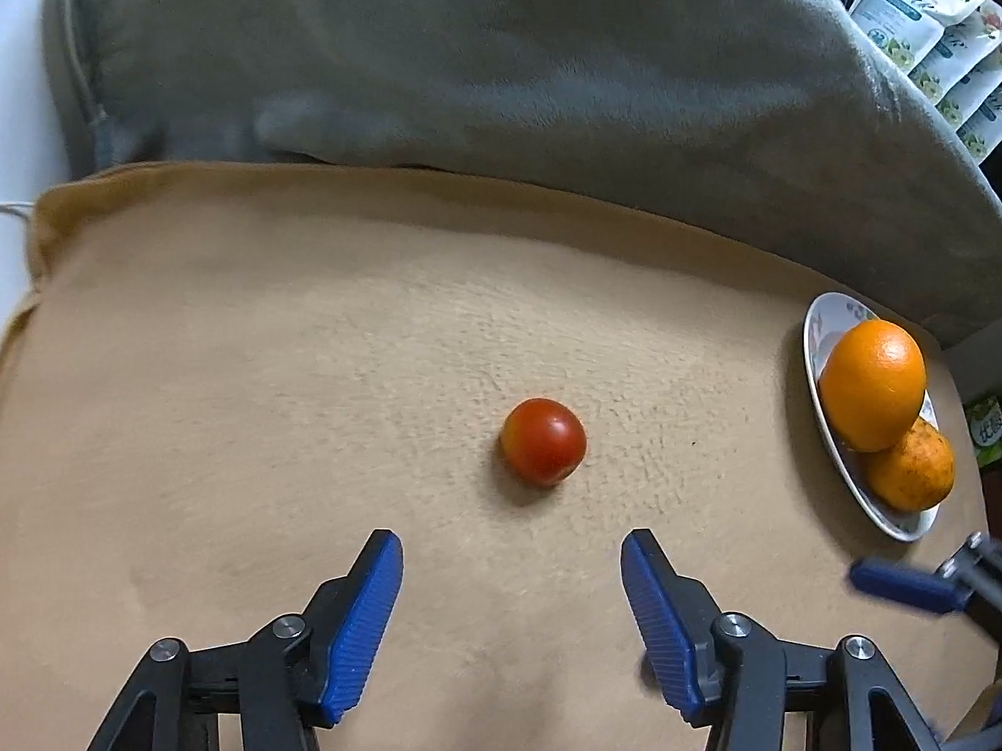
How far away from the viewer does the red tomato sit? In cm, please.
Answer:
That's 16.2 centimetres.
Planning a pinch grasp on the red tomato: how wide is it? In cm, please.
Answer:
About 3.3 centimetres.
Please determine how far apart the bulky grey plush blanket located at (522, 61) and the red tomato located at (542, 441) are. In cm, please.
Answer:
Around 16.3 centimetres.
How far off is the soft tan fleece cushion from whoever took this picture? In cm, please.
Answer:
I'd estimate 16.2 centimetres.
